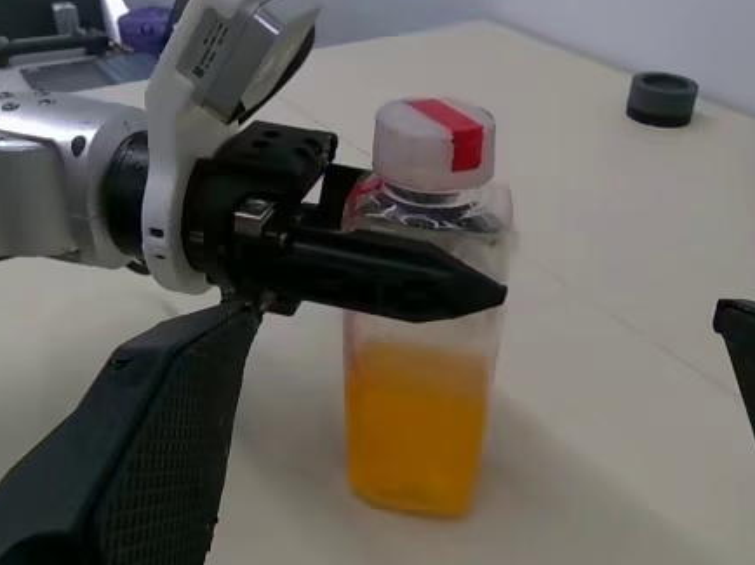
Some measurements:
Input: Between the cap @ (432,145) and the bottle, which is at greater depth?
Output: The bottle
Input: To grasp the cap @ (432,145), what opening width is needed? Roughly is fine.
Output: 36 mm
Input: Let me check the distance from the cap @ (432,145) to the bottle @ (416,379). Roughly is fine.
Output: 84 mm
